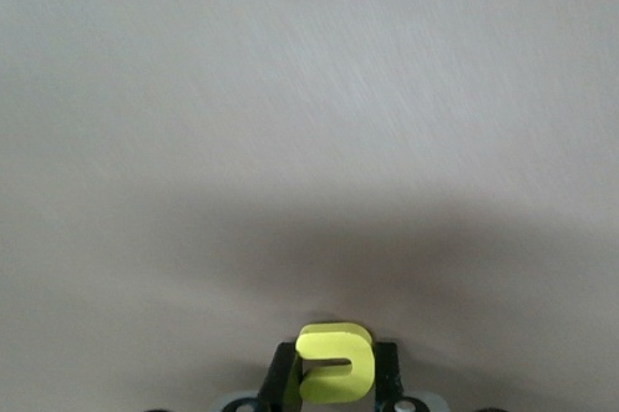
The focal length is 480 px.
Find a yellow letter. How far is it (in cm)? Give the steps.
Position in the image: (346, 382)
Endpoints: (333, 322), (338, 402)
Apparent size = sqrt((338 - 333)^2 + (402 - 322)^2) = 80 px
True size: about 2.4 cm
Depth = focal length * true size / apparent size = 480 * 2.4 / 80 = 14.4 cm
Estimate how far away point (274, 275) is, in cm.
16.4
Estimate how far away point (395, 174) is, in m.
0.16
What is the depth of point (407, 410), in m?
0.12
